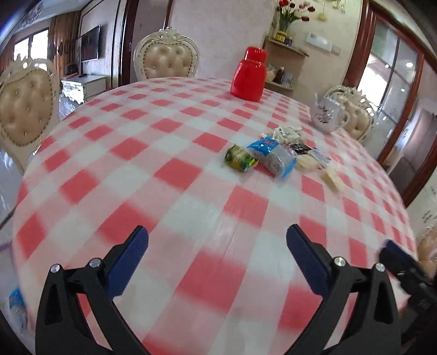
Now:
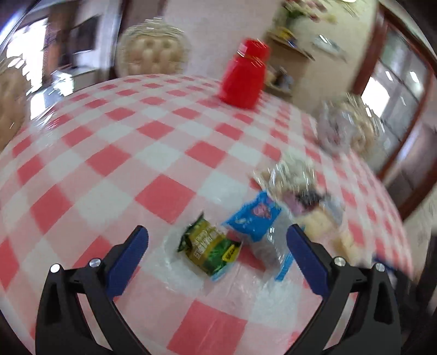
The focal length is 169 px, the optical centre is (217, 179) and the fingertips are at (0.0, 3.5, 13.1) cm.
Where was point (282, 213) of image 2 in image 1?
[279, 146]
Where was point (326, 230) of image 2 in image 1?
[314, 164]
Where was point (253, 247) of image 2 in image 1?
[265, 160]
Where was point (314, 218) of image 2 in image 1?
[303, 156]
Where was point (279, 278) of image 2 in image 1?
[283, 176]
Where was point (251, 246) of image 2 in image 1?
[263, 160]
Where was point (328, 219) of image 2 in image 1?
[316, 160]
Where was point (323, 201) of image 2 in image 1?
[311, 150]
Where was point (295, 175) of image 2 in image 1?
[289, 134]
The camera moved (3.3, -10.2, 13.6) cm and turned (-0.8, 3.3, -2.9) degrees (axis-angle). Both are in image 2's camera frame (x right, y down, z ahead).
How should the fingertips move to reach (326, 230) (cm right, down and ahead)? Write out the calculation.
Same point in image 1: (314, 164)
Lens distortion: too large to triangulate
Depth by eye: about 20.7 cm
Right of the camera: about 16.4 cm
Down from the camera: about 7.7 cm
Offset = (right, down, depth) - fingertips = (16.4, 7.7, 20.7) - (0.0, 3.5, 13.1) = (16.4, 4.2, 7.6) cm
Between the fingers? no
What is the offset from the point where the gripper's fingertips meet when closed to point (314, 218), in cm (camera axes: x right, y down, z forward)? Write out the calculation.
Same point in image 1: (303, 156)
Lens distortion: too large to triangulate
Depth by eye: about 21.2 cm
Right of the camera: about 14.1 cm
Down from the camera: about 5.6 cm
Offset = (right, down, depth) - fingertips = (14.1, 5.6, 21.2) - (0.0, 3.5, 13.1) = (14.1, 2.1, 8.1) cm
Between the fingers? no
